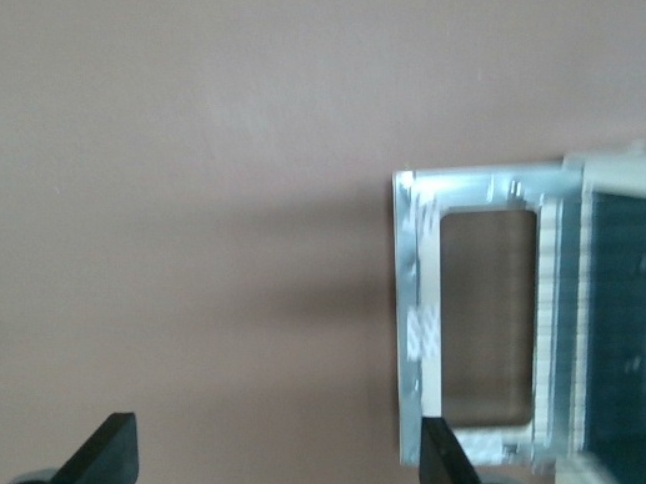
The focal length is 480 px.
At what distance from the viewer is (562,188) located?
424mm

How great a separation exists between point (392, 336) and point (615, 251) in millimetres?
221

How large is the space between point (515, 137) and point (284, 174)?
0.730 ft

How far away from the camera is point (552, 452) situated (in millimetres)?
470

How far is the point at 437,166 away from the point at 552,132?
0.368 ft

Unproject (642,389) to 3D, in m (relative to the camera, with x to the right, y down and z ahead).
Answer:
(0.315, 0.146, 0.469)

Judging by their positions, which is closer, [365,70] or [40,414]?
[365,70]

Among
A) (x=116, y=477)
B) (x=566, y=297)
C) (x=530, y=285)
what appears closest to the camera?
(x=116, y=477)

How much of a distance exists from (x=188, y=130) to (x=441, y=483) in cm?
41.6

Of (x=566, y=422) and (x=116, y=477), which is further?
(x=566, y=422)

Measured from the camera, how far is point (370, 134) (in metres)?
0.46

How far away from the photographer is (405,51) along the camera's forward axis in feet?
1.47

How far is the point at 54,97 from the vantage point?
45.4 cm

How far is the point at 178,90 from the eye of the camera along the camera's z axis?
1.486ft

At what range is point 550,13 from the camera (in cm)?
44.0

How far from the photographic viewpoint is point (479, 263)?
481 millimetres

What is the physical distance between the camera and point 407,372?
462mm

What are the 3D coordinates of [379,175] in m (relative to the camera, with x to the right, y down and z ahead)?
(0.054, -0.064, 0.466)

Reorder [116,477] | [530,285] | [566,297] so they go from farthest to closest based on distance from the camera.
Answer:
[530,285]
[566,297]
[116,477]

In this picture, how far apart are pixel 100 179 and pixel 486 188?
0.36 m

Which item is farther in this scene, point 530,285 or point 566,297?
point 530,285

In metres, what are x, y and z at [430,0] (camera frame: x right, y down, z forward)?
(0.097, -0.219, 0.439)

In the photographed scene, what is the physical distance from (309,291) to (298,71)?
0.21m
